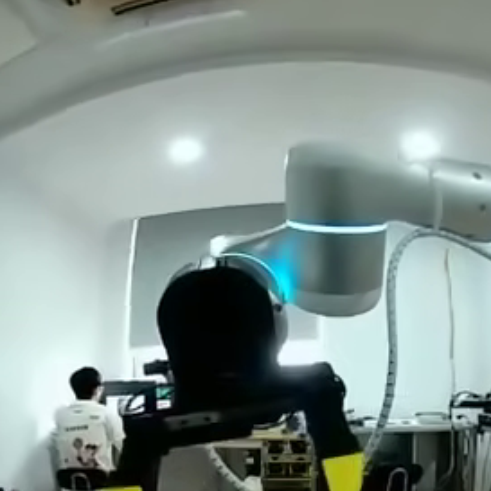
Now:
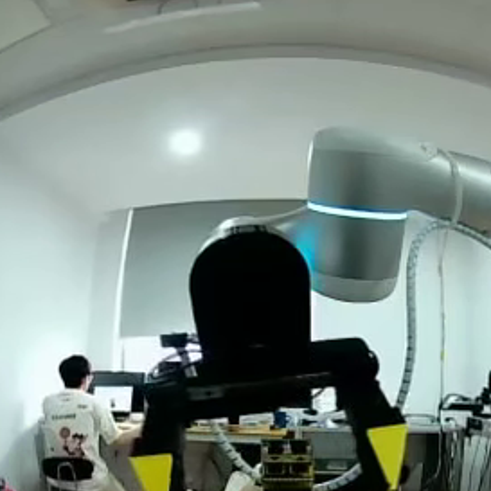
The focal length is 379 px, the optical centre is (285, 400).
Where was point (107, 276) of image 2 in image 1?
[115, 287]
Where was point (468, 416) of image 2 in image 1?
[479, 413]
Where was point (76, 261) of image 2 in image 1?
[83, 274]
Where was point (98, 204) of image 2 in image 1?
[102, 216]
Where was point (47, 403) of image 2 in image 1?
[59, 415]
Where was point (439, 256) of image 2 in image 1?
[445, 252]
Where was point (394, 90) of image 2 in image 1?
[388, 89]
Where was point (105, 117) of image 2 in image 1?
[103, 131]
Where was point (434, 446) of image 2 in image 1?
[446, 444]
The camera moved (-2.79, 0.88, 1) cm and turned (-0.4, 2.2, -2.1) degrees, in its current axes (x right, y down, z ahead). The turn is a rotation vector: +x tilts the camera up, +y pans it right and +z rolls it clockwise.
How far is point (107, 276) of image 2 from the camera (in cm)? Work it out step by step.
Match in image 1: (115, 287)
Lens distortion: too large to triangulate
Depth by eye: about 293.1 cm
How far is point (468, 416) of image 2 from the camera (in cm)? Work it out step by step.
Match in image 1: (479, 413)
Lens distortion: too large to triangulate
Depth by eye: about 235.0 cm
